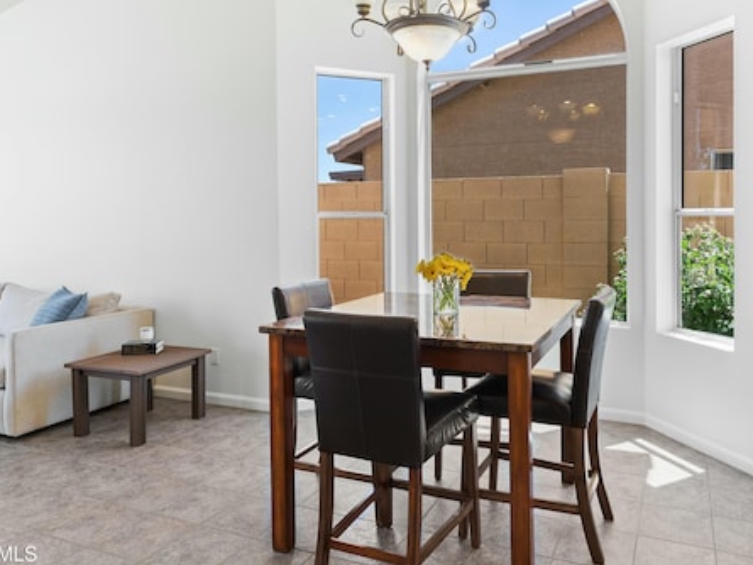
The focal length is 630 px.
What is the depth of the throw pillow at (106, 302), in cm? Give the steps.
Endpoints: (87, 306), (121, 299)
Real size ≈ 24.9 cm
Apparent size = √((121 - 87)² + (306 - 299)²) = 35 px
Distance = focal length · real size / apparent size = 630 · 24.9 / 35 = 448.2 cm
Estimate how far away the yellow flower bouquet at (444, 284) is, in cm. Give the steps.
Endpoints: (444, 252), (444, 312)
Real size ≈ 24.4 cm
Apparent size = 312 - 252 = 60 px
Distance = focal length · real size / apparent size = 630 · 24.4 / 60 = 256.2 cm
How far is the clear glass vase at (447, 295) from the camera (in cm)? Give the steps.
Endpoints: (445, 275), (445, 314)
Real size ≈ 16.0 cm
Apparent size = 314 - 275 = 39 px
Distance = focal length · real size / apparent size = 630 · 16.0 / 39 = 258.5 cm
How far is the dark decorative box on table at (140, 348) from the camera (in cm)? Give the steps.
Endpoints: (120, 348), (164, 347)
Real size ≈ 29.0 cm
Apparent size = √((164 - 120)² + (348 - 347)²) = 44 px
Distance = focal length · real size / apparent size = 630 · 29.0 / 44 = 415.2 cm
